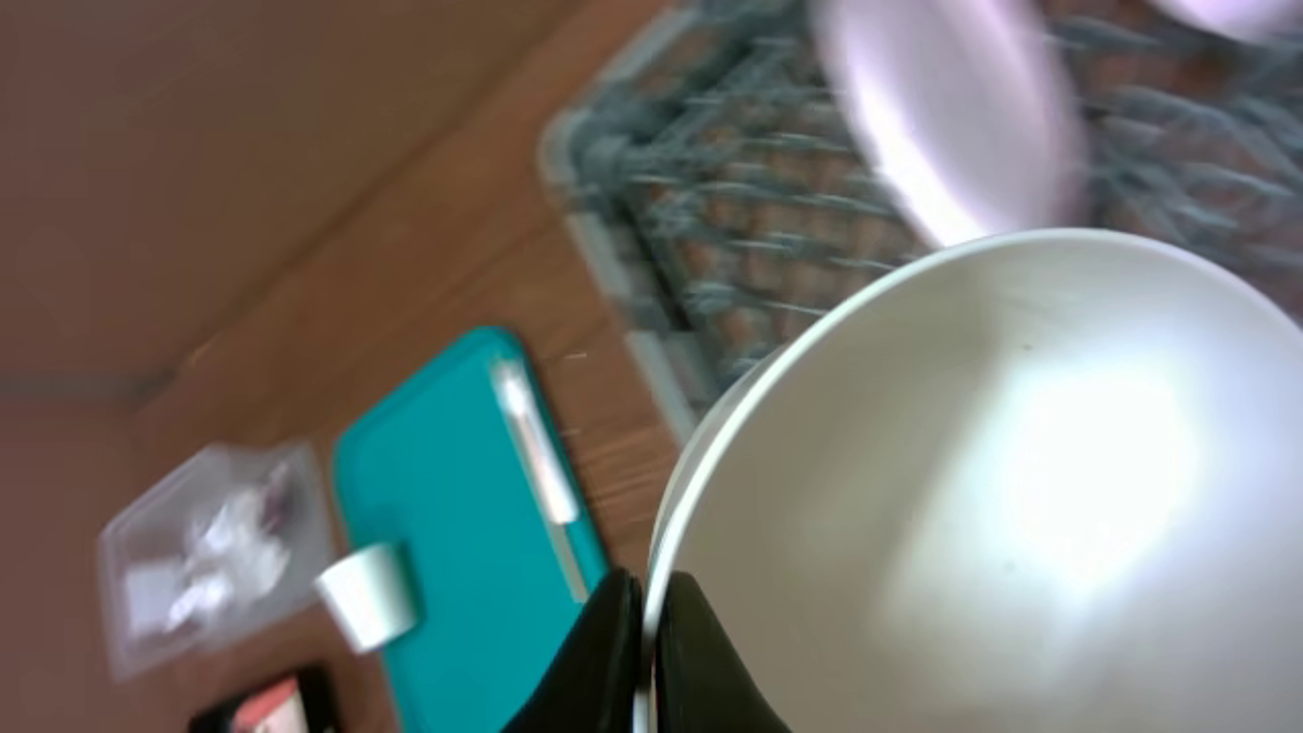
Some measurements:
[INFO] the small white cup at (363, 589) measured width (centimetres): 7.7
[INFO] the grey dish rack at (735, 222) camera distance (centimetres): 50.0
